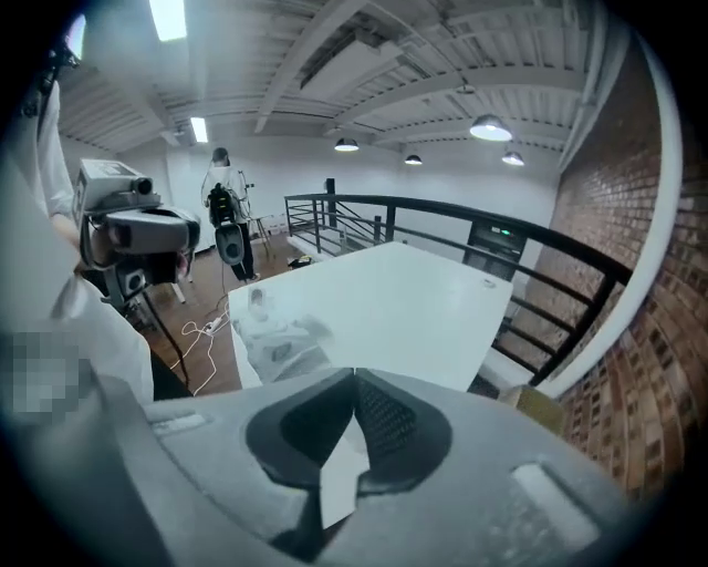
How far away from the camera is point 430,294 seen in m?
0.45

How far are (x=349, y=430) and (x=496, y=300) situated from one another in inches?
19.86

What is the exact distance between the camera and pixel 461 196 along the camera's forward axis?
4651 mm

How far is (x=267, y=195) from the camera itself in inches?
148.56

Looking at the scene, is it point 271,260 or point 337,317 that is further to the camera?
point 271,260

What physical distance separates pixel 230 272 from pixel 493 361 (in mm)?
3374

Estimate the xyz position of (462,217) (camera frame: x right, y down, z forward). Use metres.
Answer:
(0.620, -0.392, 0.832)

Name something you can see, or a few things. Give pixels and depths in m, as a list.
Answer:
- pack [274,338]: 0.252 m

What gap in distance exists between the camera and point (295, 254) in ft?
9.86

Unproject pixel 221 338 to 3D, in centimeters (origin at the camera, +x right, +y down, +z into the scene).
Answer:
(-119.9, 47.6, 121.9)

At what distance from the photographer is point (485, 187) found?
13.088 feet

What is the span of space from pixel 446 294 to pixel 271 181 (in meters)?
4.90

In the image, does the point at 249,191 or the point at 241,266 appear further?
the point at 249,191

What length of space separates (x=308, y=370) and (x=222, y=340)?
1.48m

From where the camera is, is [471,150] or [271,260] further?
[471,150]

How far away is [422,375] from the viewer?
0.801ft

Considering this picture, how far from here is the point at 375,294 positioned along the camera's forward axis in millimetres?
461

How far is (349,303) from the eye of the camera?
423 millimetres
